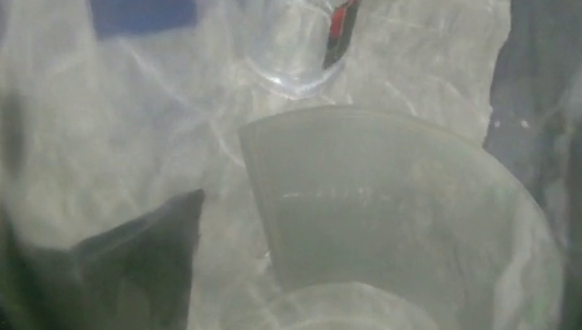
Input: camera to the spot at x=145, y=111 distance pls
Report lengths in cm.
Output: The camera is 20.7 cm from the spot at x=145, y=111.
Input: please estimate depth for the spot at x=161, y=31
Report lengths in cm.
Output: Roughly 20.8 cm.
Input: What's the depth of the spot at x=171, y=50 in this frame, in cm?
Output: 20.8 cm.
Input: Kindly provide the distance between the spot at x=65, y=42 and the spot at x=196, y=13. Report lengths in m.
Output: Straight line: 0.049 m.
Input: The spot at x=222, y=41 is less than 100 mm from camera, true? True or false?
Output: False.
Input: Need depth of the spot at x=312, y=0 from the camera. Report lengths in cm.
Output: 21.3 cm.
